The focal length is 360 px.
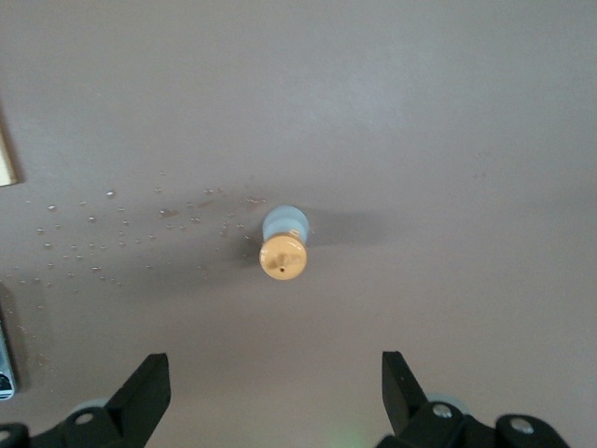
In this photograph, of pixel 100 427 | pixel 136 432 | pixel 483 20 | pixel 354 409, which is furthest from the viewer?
pixel 354 409

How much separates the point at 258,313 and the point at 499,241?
0.410 metres

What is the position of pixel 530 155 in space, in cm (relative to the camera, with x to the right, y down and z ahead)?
(35.5, -10.8, 55.2)

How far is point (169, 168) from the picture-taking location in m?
0.547

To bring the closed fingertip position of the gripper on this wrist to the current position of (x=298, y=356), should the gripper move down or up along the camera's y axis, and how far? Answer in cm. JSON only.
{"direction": "down", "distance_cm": 16.5}

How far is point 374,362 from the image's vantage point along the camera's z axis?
2.049ft

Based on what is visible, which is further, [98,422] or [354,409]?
[354,409]

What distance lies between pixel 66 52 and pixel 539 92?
0.691 meters

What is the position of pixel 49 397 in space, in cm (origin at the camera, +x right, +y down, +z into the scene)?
(-43.9, 30.1, 62.7)

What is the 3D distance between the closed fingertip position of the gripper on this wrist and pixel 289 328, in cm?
45.8

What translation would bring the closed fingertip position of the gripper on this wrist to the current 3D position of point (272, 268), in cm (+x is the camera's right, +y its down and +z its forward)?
(-2.1, -1.1, 25.0)

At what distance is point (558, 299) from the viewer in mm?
606

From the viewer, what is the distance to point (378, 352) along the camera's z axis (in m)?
0.621

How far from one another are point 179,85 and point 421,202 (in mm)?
403

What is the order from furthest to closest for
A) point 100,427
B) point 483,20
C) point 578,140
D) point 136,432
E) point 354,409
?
point 354,409 > point 578,140 > point 483,20 > point 136,432 > point 100,427

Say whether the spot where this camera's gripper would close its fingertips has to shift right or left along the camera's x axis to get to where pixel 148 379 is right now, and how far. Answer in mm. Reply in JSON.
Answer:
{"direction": "left", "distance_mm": 43}

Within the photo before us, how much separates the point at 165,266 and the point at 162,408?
45.9 cm

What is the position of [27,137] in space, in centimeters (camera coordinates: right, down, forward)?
(-40.7, -13.1, 53.2)

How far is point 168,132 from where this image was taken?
535mm

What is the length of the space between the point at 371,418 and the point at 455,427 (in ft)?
2.069

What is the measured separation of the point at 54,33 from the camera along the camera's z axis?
0.503 m

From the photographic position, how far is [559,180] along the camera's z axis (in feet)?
1.843

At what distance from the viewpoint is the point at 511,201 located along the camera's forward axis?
0.568 meters

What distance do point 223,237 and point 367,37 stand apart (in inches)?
14.38

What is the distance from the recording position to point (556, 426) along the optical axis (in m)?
0.660

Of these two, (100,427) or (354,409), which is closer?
(100,427)
